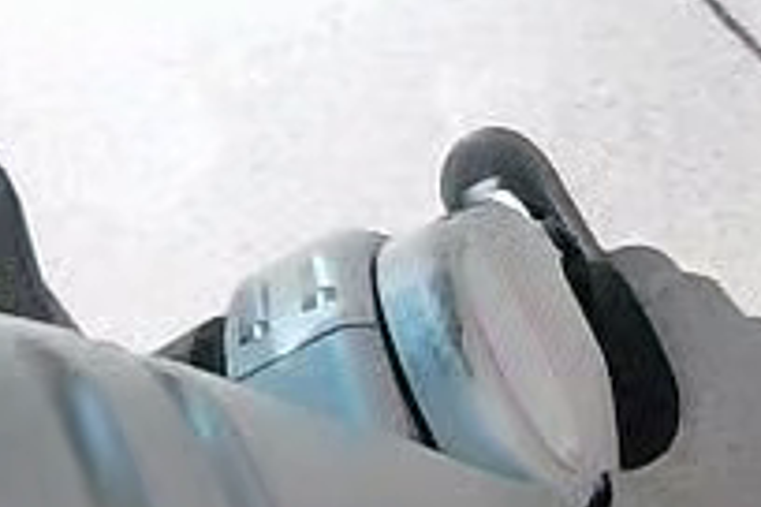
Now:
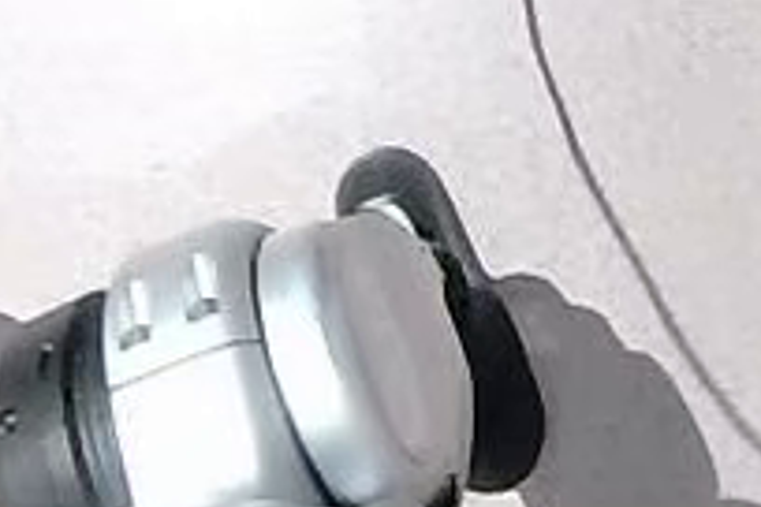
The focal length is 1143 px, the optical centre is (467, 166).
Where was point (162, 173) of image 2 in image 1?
[262, 173]
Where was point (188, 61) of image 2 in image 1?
[278, 58]
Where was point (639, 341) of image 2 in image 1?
out of view
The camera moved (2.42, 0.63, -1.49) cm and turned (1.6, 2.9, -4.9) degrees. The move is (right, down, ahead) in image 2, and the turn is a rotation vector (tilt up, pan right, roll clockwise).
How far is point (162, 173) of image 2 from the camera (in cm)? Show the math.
In image 1: (262, 173)
Lens distortion: small
With the camera's turn undone = (262, 173) rotated by (-1.6, -2.9, 4.9) degrees = (200, 185)
Parallax in x = 200 - 162 = 38 px
Pixels from centre = 200 - 467 = -267 px
Depth = (focal length * move right - pixels from centre * move ahead) / parallax = (1143 * 2.42 - (-267) * (-1.49)) / 38 = (2766.06 - 397.83) / 38 = 2368.23 / 38 = 62.3 cm
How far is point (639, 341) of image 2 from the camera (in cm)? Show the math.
In image 1: out of view, so can't triangulate
Depth by eye ≈ 61.7 cm
